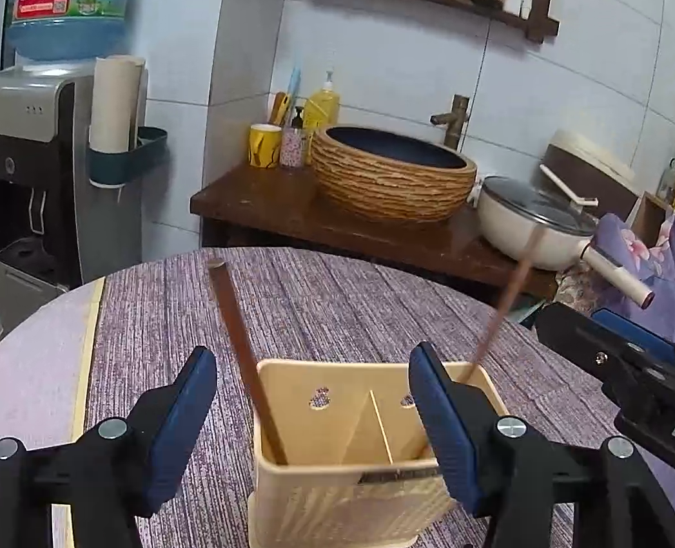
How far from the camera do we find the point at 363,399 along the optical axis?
0.781 ft

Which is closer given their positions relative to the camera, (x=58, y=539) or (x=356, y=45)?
(x=58, y=539)

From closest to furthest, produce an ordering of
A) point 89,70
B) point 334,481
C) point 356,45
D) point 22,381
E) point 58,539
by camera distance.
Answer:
point 334,481, point 58,539, point 22,381, point 89,70, point 356,45

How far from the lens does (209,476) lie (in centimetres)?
28.6

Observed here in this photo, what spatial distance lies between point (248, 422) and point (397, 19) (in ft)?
3.477

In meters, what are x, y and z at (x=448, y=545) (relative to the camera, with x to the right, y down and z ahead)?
(0.096, 0.230, 0.267)

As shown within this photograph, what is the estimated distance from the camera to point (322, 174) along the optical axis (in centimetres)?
81.6

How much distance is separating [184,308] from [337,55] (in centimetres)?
88.0

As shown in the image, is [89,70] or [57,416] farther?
[89,70]

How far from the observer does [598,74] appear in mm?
897

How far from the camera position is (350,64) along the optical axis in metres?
1.013

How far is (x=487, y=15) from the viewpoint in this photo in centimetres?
84.6

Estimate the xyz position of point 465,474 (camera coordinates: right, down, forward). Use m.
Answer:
(0.029, 0.045, 0.077)

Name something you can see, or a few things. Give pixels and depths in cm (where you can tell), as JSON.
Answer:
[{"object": "purple cloth", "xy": [345, 307], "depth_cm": 54.0}, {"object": "cream two-compartment utensil holder", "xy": [351, 462]}, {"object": "water dispenser", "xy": [22, 178]}]

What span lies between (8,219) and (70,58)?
1.293ft

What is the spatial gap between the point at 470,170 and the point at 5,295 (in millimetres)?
1115

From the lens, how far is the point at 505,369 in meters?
0.485

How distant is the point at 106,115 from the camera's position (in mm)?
545
